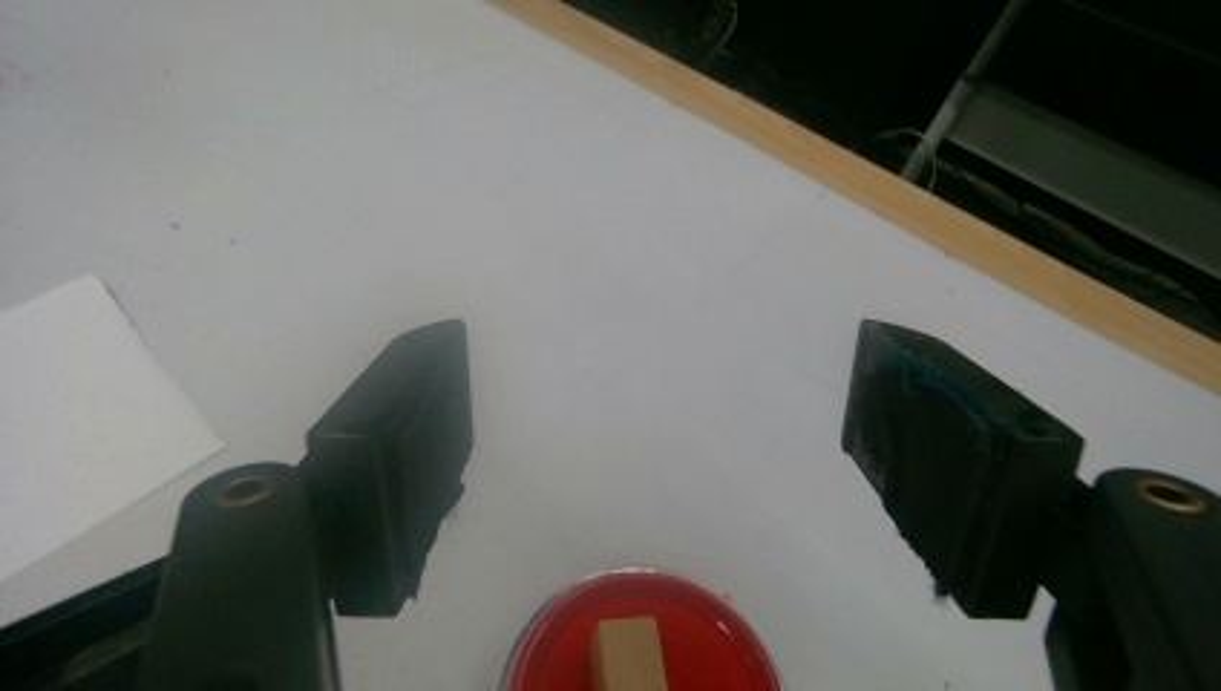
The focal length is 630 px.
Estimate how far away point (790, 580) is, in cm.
21.3
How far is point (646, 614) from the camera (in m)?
0.18
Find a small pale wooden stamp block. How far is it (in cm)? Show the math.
Position in the image: (626, 655)
Opposite edges: (591, 653), (660, 653)
Size in the image = 660 - 591 = 69 px
Actual size ≈ 1.7 cm
Depth = focal length * actual size / size in the image = 630 * 1.7 / 69 = 15.5 cm
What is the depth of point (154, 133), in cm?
31.2
